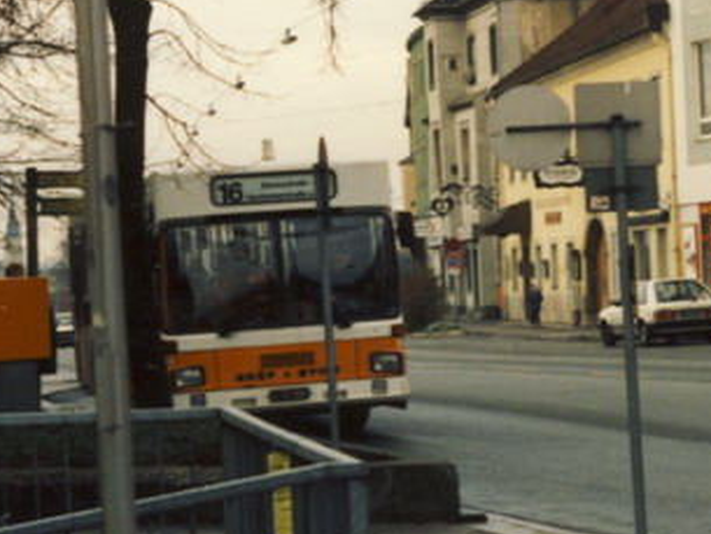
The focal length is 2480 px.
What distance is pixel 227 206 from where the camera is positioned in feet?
82.4

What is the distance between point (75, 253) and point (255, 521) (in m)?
17.7

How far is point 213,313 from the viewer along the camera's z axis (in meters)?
25.2

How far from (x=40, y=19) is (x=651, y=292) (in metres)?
32.2

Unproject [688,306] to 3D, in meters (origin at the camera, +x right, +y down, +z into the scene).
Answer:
(7.15, 0.86, 52.92)

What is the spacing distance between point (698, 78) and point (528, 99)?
5289 centimetres

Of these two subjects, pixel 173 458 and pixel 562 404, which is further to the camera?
pixel 562 404

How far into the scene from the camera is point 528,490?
20185 millimetres

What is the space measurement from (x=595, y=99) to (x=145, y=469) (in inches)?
177

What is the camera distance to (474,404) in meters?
31.2

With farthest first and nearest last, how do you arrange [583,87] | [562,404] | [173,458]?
1. [562,404]
2. [173,458]
3. [583,87]

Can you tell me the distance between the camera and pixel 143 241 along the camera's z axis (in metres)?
23.4

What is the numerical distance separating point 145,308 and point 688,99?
4377 cm

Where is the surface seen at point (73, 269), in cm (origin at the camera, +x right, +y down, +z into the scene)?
(-311, 2, 2782)

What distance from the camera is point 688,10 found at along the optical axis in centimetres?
6565

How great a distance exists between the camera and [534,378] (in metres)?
37.0

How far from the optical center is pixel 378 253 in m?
25.4

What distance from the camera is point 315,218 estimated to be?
2529cm

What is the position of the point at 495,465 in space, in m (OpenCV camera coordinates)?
(1.27, 1.80, 22.50)

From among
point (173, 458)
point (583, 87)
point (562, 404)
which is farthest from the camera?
point (562, 404)

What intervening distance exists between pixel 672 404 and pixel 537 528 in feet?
38.7
